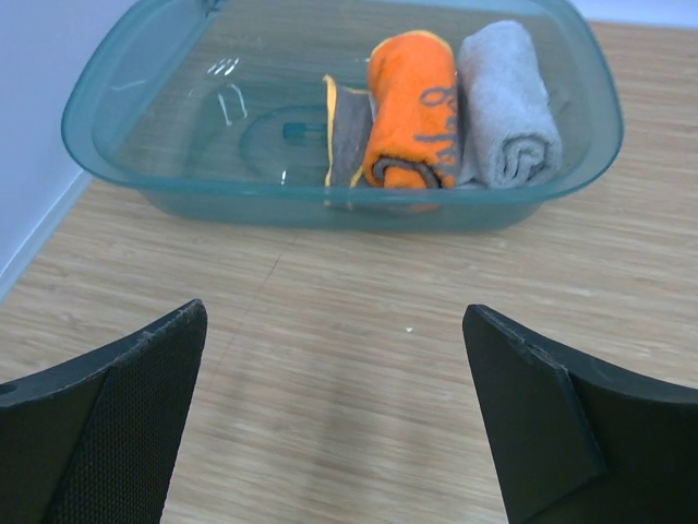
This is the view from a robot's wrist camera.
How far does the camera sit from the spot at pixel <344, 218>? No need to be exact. ~0.30 meters
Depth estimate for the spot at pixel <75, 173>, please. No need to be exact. ~0.36 meters
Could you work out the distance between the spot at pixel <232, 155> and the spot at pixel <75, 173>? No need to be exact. ~0.14 meters
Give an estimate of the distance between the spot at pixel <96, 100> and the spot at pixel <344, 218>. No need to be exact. ~0.19 meters
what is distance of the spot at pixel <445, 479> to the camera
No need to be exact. ~0.23 meters
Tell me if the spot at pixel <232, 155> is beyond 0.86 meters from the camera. nope
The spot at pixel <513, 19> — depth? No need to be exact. ~0.38 meters
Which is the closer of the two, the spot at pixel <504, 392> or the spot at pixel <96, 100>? the spot at pixel <504, 392>
